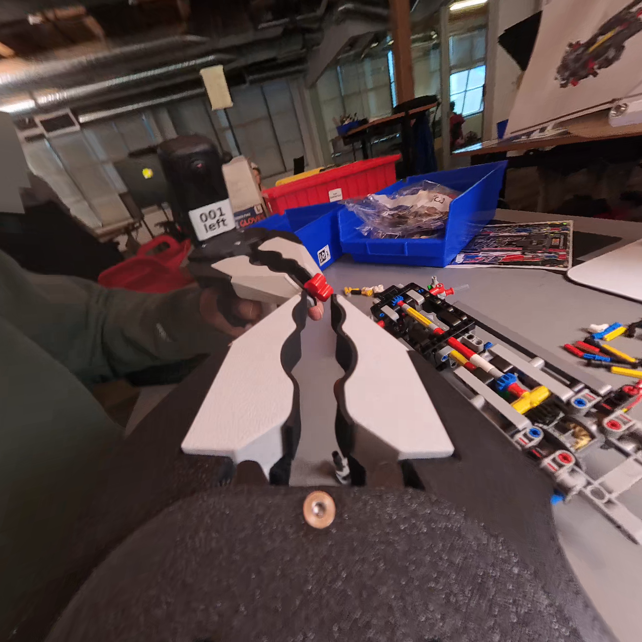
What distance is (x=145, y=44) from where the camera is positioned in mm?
3818

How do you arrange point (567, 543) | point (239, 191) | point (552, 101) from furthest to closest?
point (239, 191) → point (552, 101) → point (567, 543)

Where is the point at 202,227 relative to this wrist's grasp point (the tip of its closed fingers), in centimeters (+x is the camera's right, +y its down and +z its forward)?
(-11.0, -7.3, 9.8)

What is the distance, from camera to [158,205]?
14.850ft

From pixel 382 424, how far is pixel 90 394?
0.325 meters

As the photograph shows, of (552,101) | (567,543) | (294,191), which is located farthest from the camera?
(294,191)

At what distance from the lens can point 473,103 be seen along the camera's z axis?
484.3 centimetres

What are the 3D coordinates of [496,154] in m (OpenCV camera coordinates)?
(1.242, -1.178, 1.912)

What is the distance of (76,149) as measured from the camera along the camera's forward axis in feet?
16.192

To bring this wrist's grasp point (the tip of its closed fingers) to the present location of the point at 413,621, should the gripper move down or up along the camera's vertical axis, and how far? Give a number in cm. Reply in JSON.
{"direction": "down", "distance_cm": 5.7}

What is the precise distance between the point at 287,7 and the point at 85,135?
4.125m

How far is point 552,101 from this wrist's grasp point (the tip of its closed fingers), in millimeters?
426

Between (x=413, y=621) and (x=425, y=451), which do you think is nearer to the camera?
(x=413, y=621)

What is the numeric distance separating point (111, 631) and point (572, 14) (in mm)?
589

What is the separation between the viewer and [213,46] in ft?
13.510

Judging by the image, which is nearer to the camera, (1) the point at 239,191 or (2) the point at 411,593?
(2) the point at 411,593

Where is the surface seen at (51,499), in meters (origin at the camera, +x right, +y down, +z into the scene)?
(-0.190, 0.126, 0.191)

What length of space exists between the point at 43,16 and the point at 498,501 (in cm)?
588.3

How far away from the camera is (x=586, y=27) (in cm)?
30.4

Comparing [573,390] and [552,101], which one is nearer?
[573,390]

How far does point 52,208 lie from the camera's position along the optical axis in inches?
38.50

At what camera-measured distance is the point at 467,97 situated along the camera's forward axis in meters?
4.857

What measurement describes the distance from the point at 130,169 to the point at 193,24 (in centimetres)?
227.7

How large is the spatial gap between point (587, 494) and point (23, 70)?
253.13 inches

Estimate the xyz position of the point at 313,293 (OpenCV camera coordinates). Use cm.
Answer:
(-0.4, -1.6, 15.0)

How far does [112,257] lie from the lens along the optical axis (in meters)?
1.127

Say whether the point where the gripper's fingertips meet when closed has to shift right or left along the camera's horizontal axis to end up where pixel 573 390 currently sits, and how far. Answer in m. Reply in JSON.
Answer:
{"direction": "right", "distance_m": 0.152}
